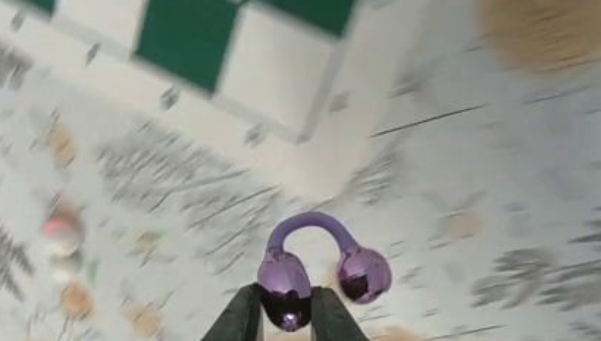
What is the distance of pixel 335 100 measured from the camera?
8.72 inches

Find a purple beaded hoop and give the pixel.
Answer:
(316, 249)

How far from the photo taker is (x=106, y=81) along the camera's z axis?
0.252 m

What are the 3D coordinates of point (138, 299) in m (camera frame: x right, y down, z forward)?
(-0.073, 0.058, 0.281)

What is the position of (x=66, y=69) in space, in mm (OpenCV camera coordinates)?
(-94, -40, 257)

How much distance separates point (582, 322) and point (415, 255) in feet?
0.199

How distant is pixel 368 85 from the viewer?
0.216 m

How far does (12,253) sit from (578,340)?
0.821ft

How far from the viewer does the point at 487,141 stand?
0.683 feet

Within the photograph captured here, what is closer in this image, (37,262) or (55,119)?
(55,119)

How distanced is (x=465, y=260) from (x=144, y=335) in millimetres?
151

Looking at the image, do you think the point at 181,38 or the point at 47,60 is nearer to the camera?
the point at 181,38

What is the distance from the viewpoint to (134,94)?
24.9 cm

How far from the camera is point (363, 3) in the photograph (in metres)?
0.209

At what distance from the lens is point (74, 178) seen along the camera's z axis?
273 millimetres

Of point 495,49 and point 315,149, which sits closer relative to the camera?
point 495,49

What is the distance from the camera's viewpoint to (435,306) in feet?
0.759

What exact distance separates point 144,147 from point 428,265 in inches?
4.73
